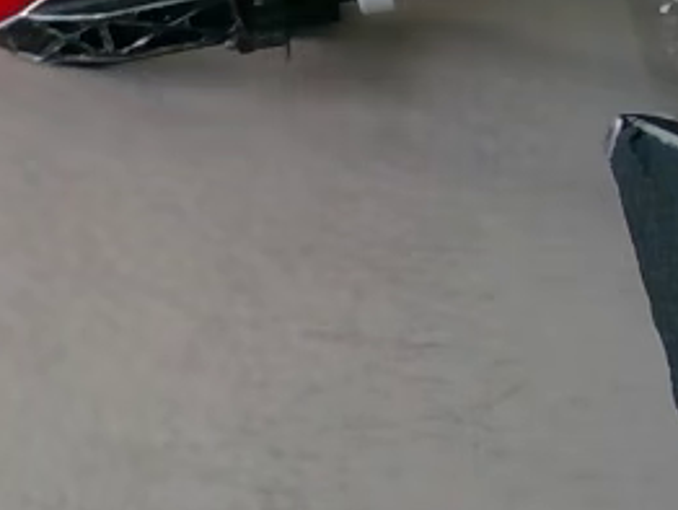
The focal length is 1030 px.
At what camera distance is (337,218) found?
10.18 inches

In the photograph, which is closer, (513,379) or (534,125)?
(513,379)

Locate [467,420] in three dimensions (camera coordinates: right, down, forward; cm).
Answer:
(2.5, 3.3, 22.1)

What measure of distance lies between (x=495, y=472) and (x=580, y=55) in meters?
0.15

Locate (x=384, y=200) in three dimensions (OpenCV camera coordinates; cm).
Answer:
(1.1, -1.4, 26.5)

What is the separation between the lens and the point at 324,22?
309mm

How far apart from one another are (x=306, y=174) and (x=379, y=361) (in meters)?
0.06

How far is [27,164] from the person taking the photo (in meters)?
0.26

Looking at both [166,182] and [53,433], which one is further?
[166,182]

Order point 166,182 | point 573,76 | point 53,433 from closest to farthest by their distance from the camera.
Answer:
1. point 53,433
2. point 166,182
3. point 573,76

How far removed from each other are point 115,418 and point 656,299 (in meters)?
0.13

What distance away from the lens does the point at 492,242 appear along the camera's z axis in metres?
0.26

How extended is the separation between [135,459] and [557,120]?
15.8 centimetres

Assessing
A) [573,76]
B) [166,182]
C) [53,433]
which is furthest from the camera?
[573,76]

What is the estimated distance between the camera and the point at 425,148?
0.28m

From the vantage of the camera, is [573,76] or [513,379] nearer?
[513,379]

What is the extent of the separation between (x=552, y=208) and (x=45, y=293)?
0.420 ft

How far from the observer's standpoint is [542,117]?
0.30 m

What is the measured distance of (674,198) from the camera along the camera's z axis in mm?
98

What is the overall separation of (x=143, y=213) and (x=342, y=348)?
2.39 inches

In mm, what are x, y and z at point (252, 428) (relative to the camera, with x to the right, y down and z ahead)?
(-18, 35, 212)

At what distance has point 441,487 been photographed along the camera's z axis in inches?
8.23

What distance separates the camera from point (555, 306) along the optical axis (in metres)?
0.25
